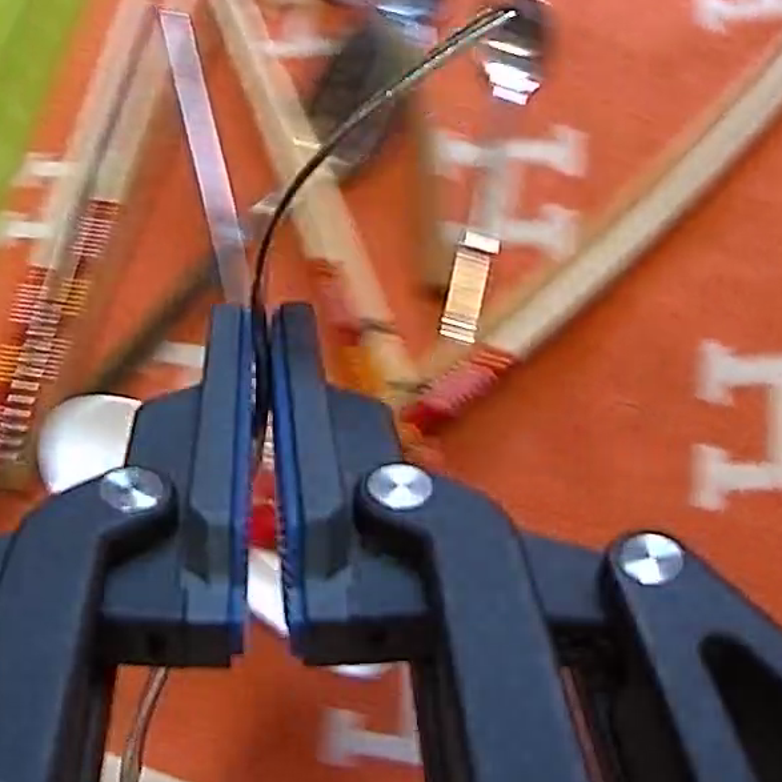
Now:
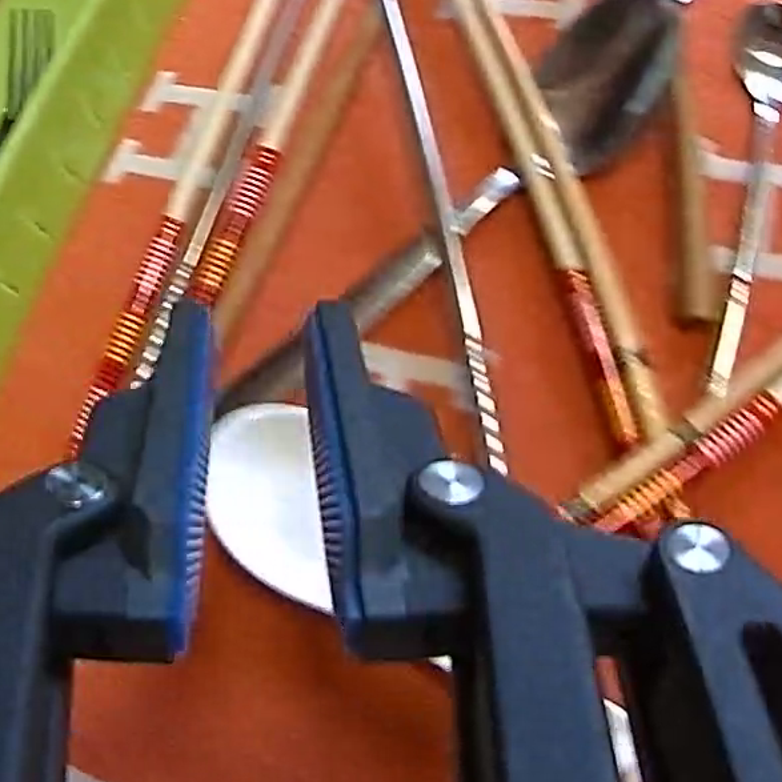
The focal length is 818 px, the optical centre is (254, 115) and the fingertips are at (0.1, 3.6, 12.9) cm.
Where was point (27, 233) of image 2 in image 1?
out of view
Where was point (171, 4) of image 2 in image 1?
[40, 94]
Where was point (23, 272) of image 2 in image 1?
out of view
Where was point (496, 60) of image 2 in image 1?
[271, 99]
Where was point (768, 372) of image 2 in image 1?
[493, 326]
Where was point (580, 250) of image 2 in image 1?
[333, 245]
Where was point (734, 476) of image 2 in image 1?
[477, 424]
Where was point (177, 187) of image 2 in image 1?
[39, 242]
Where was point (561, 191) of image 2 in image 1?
[320, 198]
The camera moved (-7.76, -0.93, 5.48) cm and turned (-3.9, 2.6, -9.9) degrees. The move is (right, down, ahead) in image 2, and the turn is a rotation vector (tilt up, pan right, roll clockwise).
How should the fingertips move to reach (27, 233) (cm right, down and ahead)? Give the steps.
Match in image 1: out of view, so can't triangulate
Estimated depth: about 23.3 cm
Right of the camera: about -6.7 cm
Down from the camera: about 3.5 cm
From the fingertips = (right, down, depth) - fingertips = (-6.7, 3.5, 23.3) - (0.1, 3.6, 12.9) = (-6.8, -0.1, 10.4) cm
Between the fingers? no
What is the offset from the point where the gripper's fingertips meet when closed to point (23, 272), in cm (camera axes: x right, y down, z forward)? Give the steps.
Match in image 1: out of view, so can't triangulate
Estimated depth: about 23.3 cm
Right of the camera: about -6.9 cm
Down from the camera: about 4.7 cm
From the fingertips = (right, down, depth) - fingertips = (-6.9, 4.7, 23.3) - (0.1, 3.6, 12.9) = (-7.0, 1.1, 10.4) cm
Between the fingers? no
